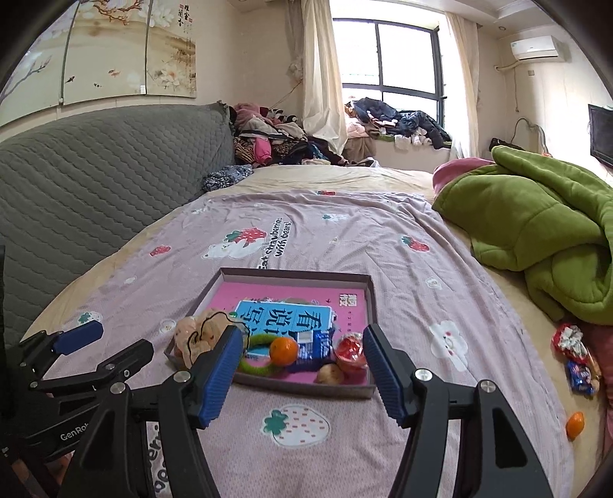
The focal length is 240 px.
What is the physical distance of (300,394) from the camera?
26.4 cm

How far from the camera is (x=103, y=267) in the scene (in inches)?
21.36

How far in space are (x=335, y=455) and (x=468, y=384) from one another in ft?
0.65

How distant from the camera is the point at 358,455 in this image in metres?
0.19

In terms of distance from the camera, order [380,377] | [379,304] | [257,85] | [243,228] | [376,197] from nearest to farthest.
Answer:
[380,377], [379,304], [243,228], [376,197], [257,85]

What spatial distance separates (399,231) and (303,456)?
0.56 meters

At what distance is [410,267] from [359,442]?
0.37 meters

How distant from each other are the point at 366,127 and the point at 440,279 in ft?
8.15

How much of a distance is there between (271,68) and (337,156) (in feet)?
4.56

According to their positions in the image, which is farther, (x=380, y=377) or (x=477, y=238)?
(x=477, y=238)

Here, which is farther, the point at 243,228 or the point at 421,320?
the point at 243,228

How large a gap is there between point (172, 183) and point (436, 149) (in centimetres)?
271.3

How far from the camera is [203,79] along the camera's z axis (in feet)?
4.39

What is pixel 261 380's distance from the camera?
260 mm

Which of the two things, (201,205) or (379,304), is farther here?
(201,205)

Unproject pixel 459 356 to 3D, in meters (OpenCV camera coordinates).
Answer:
(0.228, 0.131, 0.273)

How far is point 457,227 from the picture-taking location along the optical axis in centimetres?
61.7

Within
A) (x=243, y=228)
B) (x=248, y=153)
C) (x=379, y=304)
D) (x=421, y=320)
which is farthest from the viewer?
(x=248, y=153)

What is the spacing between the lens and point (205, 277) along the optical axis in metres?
0.48

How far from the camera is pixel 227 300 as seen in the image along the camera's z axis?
422 millimetres

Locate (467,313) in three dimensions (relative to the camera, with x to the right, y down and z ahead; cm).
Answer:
(29.0, 8.2, 34.1)

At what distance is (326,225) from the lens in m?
0.65

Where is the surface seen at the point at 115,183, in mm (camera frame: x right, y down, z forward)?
(-730, -327, 647)
